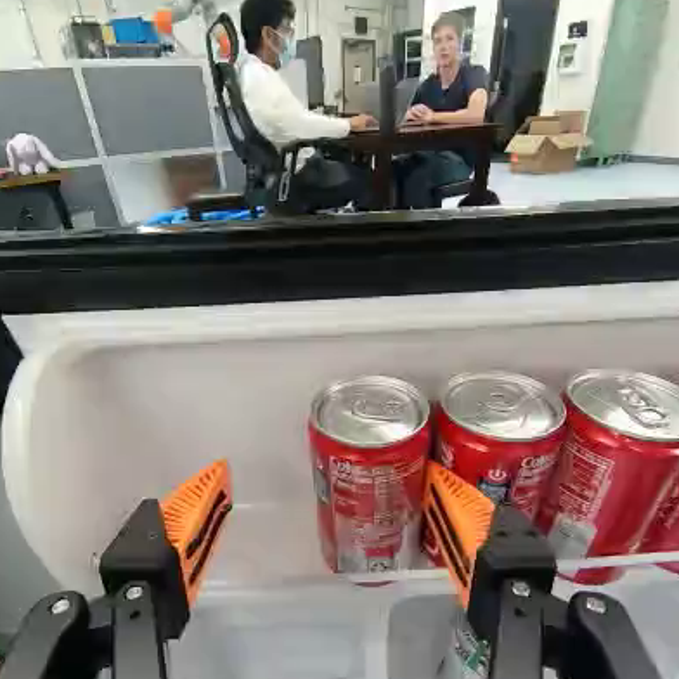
How far should the jaws open to grab the end can? Round it. Tell me briefly. -> Roughly 5 centimetres.
What's the end-to-end length of the end can? Round it. Answer in a sentence. -> It's about 10 centimetres long.
depth of the white shelf
Round it. Tell me briefly. -> Roughly 21 centimetres from the viewpoint.
